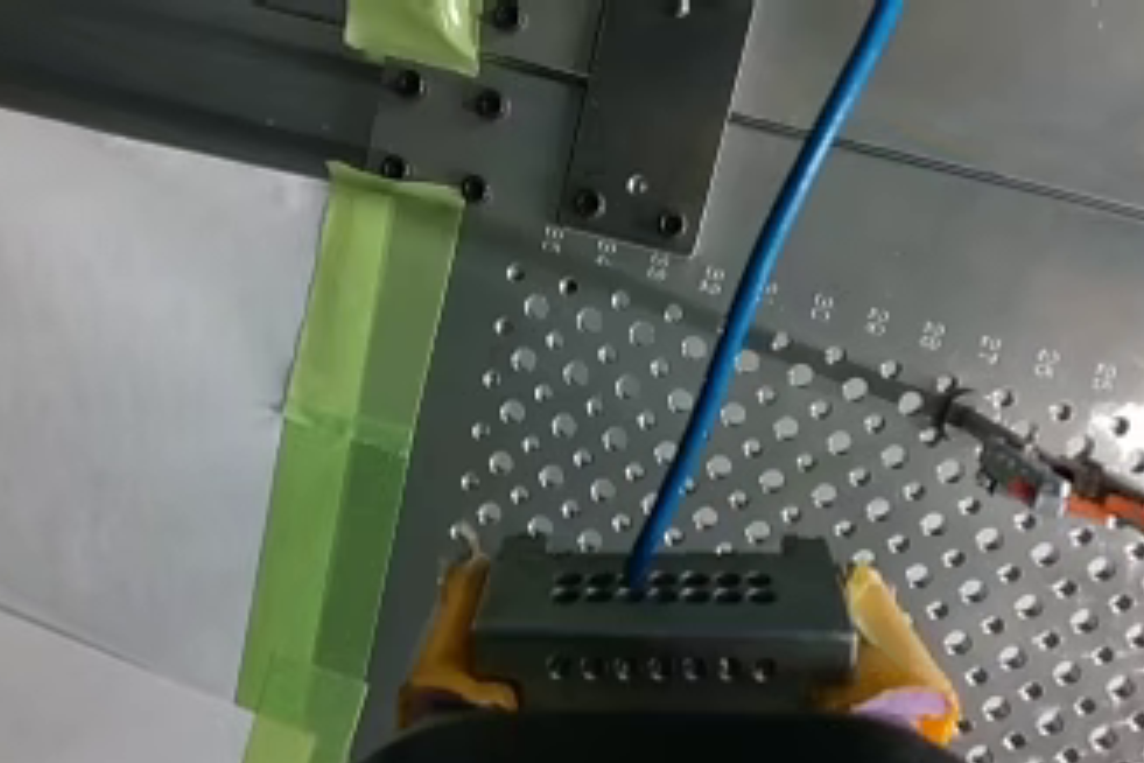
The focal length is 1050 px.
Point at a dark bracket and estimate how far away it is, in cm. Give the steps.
Position in the image: (673, 43)
Edges: (587, 100), (721, 128)
Size in pixels = sqrt((721 - 587)^2 + (128 - 100)^2) = 137 px
Physical size ≈ 4.8 cm
Depth = focal length * physical size / size in pixels = 1050 * 4.8 / 137 = 36.8 cm
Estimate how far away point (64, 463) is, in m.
0.419
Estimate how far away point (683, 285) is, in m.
0.379
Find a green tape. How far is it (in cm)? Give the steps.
Position in the image: (428, 43)
Edges: (348, 38), (477, 38)
Size in pixels = 477 - 348 = 129 px
Physical size ≈ 4.7 cm
Depth = focal length * physical size / size in pixels = 1050 * 4.7 / 129 = 38.3 cm
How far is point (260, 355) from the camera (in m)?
0.402
